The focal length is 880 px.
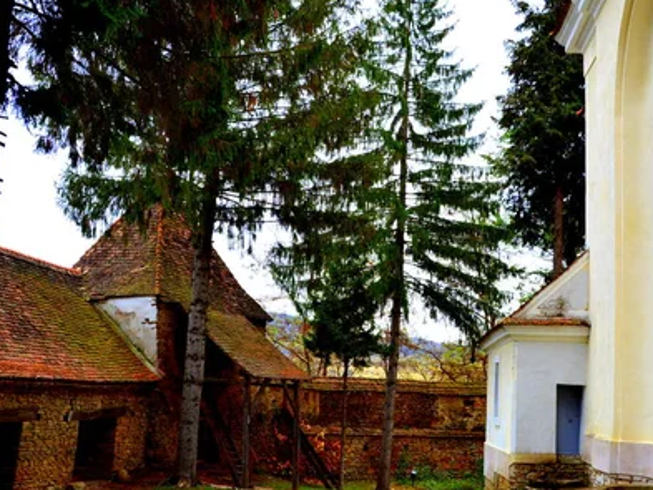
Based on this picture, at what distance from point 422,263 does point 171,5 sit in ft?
52.8

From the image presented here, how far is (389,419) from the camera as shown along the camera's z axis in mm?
25907

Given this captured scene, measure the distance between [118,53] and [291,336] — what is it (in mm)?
31715

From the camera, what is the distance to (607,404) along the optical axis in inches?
600

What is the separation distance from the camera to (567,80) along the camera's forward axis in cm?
2738

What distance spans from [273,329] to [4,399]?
1082 inches

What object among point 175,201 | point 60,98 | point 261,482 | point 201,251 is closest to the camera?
point 60,98

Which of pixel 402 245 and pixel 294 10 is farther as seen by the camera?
pixel 402 245

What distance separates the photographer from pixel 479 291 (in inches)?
1073

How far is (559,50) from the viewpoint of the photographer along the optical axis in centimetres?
2829

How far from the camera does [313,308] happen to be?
28672 mm

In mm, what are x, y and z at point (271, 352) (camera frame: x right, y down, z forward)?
(-1579, 3121, 25332)

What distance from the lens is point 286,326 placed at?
43.8 metres

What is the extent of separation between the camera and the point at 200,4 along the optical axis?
1202cm

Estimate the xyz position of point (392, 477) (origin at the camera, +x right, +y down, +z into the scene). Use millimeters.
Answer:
(2232, 7809, 29225)

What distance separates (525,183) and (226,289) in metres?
10.1

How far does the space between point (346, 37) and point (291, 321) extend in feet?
79.7

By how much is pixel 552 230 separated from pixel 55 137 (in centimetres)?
1977

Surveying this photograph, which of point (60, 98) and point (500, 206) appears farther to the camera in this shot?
point (500, 206)

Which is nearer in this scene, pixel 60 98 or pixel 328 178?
pixel 60 98

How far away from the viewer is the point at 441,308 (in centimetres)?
2705

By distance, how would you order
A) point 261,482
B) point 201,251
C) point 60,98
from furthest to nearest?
point 261,482 > point 201,251 > point 60,98

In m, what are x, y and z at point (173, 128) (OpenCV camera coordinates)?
(-2.25, -1.71, 13.05)
